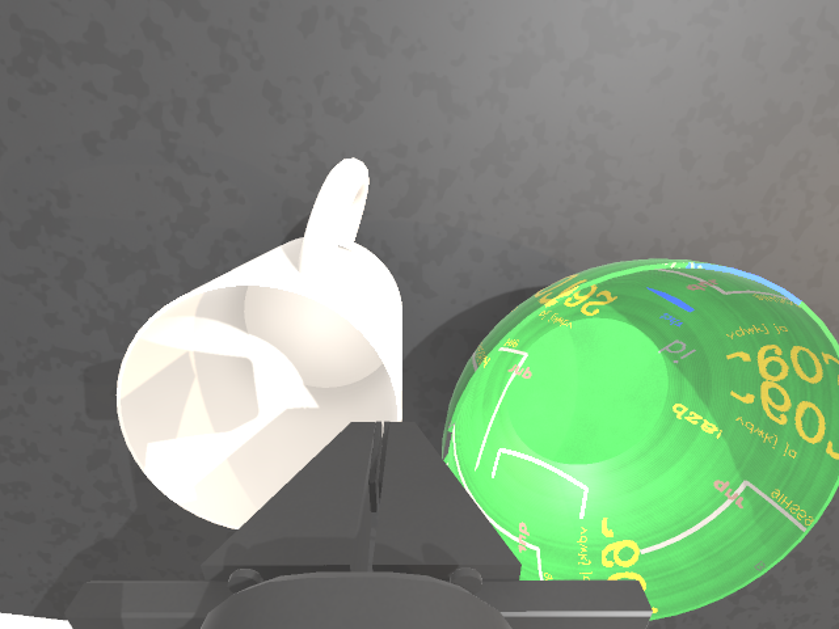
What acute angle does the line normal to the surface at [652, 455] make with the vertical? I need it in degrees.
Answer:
37
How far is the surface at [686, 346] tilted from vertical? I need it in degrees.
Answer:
52
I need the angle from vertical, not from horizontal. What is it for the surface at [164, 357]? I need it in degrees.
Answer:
0
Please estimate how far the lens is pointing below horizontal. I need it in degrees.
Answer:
73
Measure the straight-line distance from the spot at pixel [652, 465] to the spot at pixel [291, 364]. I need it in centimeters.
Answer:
20
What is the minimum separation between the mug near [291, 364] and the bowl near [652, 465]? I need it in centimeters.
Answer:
2
